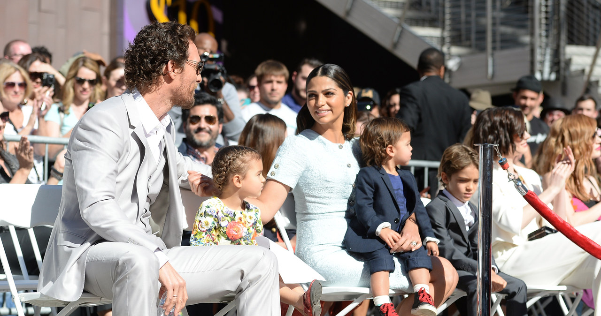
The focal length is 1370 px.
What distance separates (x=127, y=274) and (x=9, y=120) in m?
5.25

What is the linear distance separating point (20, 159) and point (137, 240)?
3.54m

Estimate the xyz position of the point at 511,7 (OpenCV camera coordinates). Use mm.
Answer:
(3157, -2258, 20547)

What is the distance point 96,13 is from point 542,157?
9.34 meters

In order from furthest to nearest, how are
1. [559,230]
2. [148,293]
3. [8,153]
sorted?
[8,153]
[559,230]
[148,293]

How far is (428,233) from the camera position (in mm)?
7242

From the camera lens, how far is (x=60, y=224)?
5.29 m

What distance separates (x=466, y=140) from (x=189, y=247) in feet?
12.5

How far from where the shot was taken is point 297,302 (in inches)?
244

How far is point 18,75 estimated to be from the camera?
10023mm

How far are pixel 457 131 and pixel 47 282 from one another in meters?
6.73

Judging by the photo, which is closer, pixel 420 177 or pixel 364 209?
pixel 364 209

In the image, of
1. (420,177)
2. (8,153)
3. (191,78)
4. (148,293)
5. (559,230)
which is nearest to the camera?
(148,293)

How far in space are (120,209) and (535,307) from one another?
5857mm

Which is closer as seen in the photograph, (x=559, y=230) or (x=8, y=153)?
(x=559, y=230)

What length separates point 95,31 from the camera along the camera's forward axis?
17.7 metres

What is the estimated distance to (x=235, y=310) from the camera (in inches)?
312

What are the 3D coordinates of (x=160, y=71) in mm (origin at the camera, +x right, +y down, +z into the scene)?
(-562, -349, 5504)

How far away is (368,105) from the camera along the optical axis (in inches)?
434

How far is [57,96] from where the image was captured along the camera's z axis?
1219 cm

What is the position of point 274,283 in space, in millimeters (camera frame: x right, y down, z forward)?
(-102, 493, 5375)

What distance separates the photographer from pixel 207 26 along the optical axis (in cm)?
2109

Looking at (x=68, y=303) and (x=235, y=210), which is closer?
(x=68, y=303)
